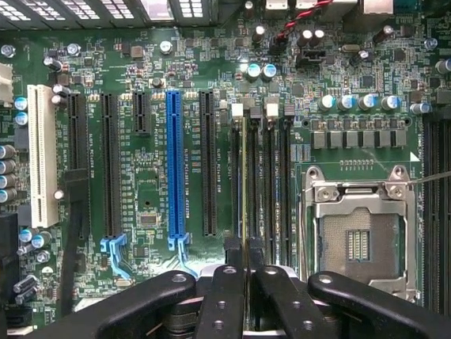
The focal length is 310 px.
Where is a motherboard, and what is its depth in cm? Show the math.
Pixel: (182, 140)
Edges: (15, 178), (422, 152)
Size in the image = sqrt((422 - 15)^2 + (178 - 152)^2) = 408 px
Real size: about 26.6 cm
Distance = focal length * real size / size in the image = 310 * 26.6 / 408 = 20.2 cm
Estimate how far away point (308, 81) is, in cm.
20.2
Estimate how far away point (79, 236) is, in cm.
19.2
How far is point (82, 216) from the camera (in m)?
0.19
